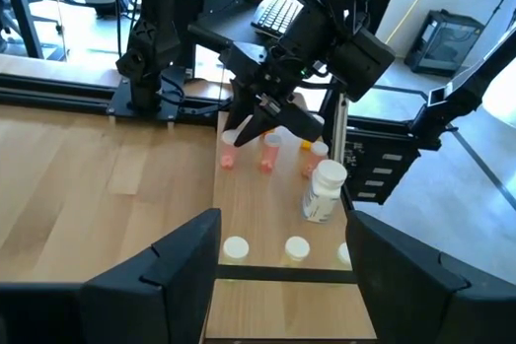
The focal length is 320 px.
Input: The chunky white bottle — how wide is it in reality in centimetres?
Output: 4.4
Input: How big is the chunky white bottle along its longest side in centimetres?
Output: 9.1
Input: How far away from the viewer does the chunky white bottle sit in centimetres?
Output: 41.5
